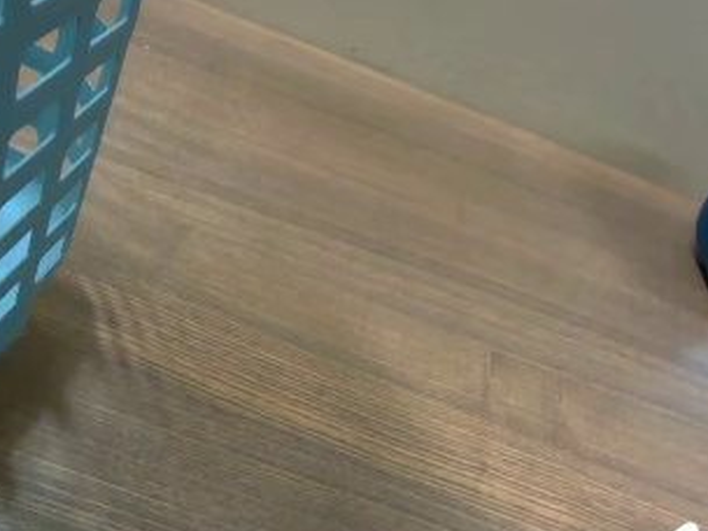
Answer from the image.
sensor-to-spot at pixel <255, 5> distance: 59.1 centimeters.
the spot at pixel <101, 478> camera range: 25.0 centimeters.
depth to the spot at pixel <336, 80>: 56.2 centimeters.
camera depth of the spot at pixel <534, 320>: 42.1 centimeters.
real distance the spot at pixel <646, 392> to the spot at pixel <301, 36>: 36.5 centimeters.
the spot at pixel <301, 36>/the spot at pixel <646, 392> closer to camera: The spot at pixel <646, 392>.
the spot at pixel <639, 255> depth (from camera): 52.3 centimeters.
